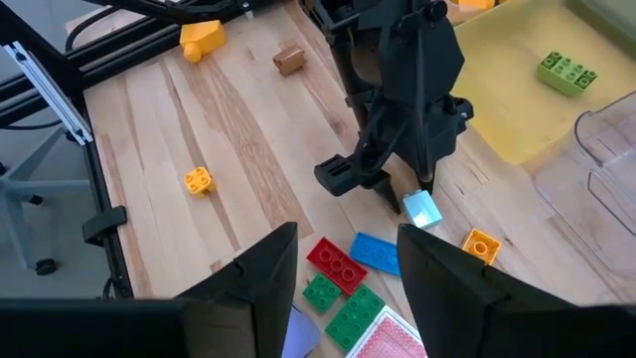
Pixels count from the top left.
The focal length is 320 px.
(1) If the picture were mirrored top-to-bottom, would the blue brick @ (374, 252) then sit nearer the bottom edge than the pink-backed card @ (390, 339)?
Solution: yes
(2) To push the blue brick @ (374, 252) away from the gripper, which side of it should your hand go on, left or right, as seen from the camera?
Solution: left
